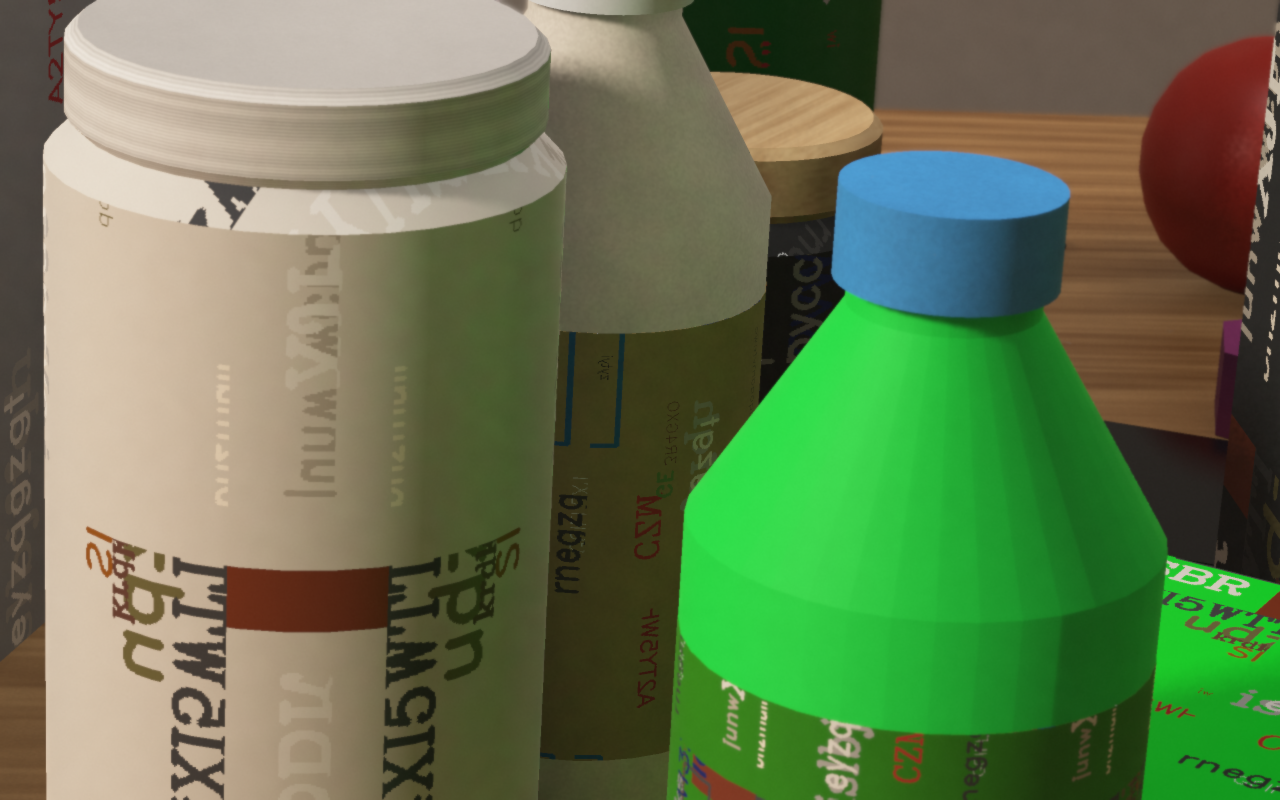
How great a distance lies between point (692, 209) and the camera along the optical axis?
60.7 cm

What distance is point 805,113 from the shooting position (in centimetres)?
71.5

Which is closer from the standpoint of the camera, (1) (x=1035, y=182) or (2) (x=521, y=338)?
(1) (x=1035, y=182)

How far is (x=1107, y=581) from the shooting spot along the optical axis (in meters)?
0.47

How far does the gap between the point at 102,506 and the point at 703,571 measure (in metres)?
0.11

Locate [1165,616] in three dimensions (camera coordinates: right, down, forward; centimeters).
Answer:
(8.5, 3.5, 59.9)

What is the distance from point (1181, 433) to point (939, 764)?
36.2 cm

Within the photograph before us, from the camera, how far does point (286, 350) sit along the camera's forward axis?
1.730 ft

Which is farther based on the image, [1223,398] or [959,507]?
[1223,398]

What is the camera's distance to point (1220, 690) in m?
0.57

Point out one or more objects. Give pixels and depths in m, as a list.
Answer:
- bottle (923, 529): 0.465 m

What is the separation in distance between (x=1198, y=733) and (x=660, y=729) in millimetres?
113

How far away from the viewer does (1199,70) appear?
92.3 centimetres

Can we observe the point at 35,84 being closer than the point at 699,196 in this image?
No

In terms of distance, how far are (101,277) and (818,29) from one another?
29.5 centimetres

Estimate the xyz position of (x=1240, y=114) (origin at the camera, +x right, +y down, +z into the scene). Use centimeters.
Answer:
(14.8, -7.0, 90.6)

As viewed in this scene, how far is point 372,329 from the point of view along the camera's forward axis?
20.81 inches

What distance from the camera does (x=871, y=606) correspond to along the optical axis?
1.523ft
